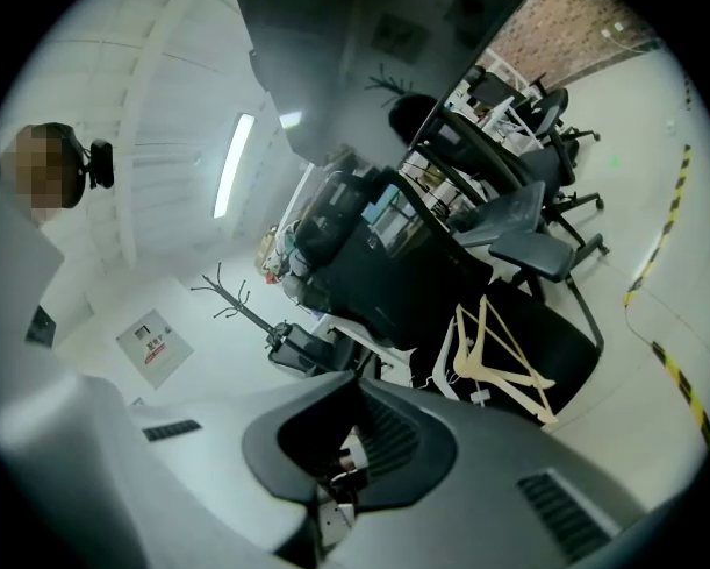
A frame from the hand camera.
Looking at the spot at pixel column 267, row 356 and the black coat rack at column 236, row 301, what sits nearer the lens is the black coat rack at column 236, row 301.
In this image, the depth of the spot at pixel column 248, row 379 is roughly 1.31 m.
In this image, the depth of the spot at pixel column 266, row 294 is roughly 2.32 m.
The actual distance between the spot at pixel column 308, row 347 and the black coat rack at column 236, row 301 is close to 0.96 m.
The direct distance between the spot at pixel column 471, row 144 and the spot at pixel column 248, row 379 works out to 2.09 m.
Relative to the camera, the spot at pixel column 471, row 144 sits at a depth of 0.45 m.
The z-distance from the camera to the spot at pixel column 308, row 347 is 1.81 m.
